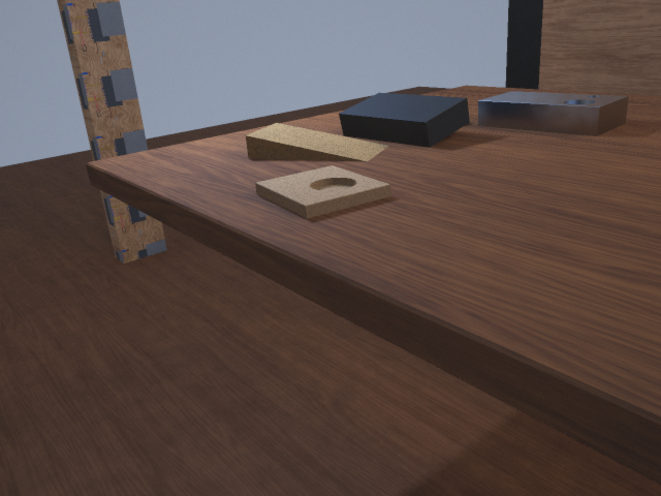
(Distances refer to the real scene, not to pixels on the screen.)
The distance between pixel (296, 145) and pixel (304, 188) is 15.9 cm.
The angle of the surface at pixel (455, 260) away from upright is 90°.
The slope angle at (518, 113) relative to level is 90°.
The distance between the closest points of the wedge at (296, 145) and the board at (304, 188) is 5.8 cm.
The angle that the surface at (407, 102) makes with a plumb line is 79°.
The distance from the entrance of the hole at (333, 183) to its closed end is 0.7 cm.
